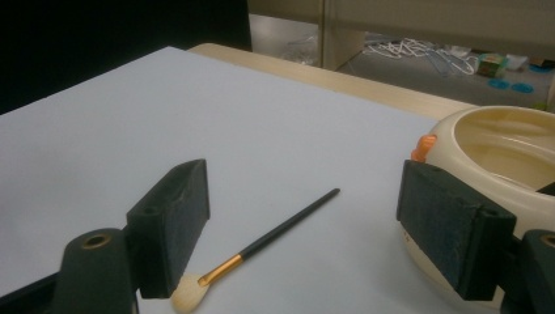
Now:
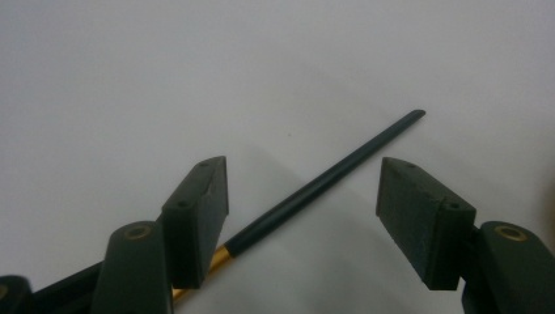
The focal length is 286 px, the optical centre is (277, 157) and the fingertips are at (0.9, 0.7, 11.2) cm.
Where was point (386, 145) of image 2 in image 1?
[322, 205]
